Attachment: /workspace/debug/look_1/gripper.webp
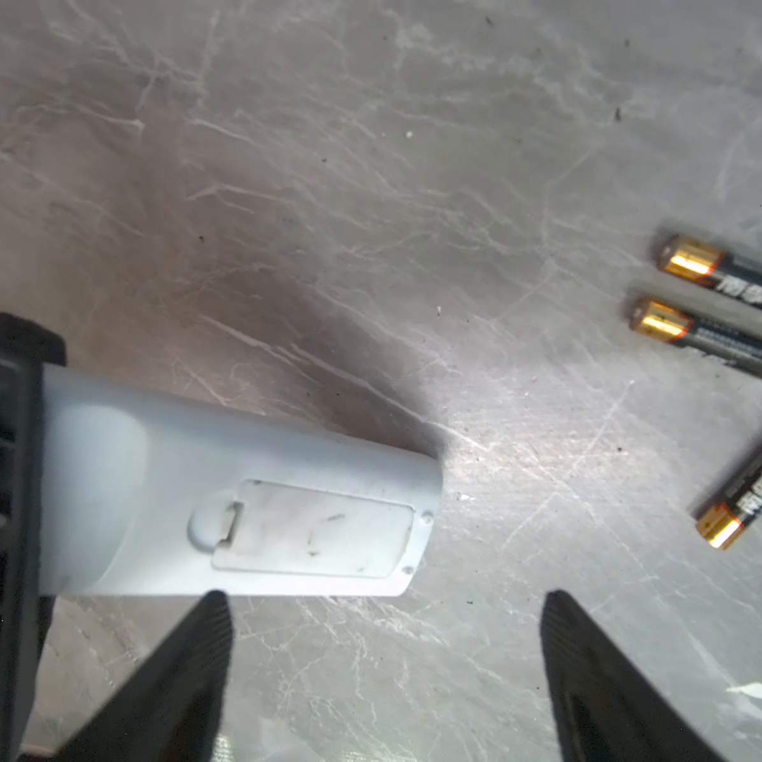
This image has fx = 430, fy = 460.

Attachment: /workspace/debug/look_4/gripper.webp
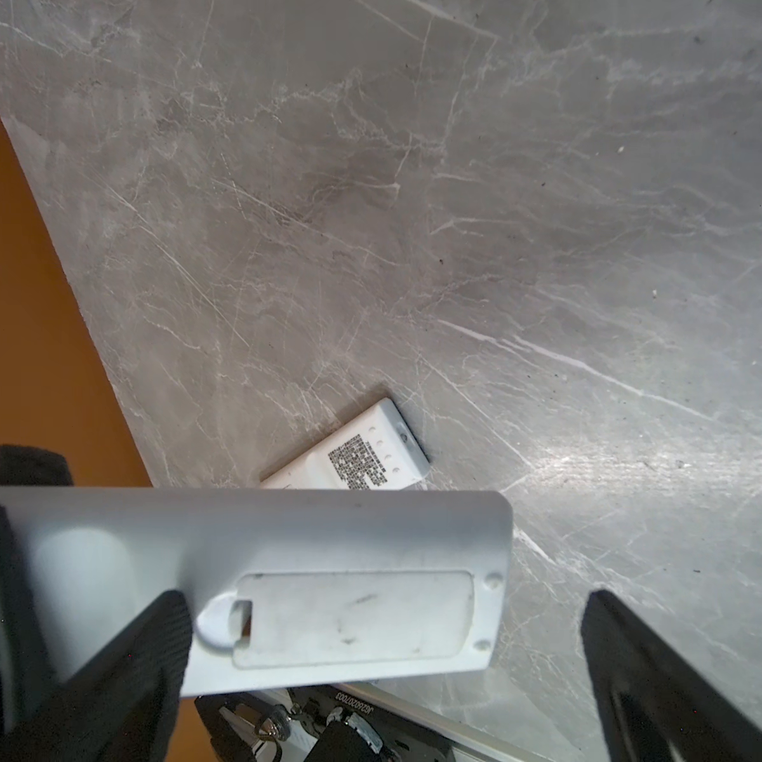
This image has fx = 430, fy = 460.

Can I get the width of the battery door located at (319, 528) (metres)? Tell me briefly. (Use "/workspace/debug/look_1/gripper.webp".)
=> Probably around 0.026 m.
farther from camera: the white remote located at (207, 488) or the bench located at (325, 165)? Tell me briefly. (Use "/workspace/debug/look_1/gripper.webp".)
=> The farther one is the bench.
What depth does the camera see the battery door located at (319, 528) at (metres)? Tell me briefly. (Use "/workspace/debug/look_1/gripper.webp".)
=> About 0.129 m from the camera.
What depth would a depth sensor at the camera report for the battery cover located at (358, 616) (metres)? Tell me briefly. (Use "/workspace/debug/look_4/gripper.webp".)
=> 0.107 m, roughly.
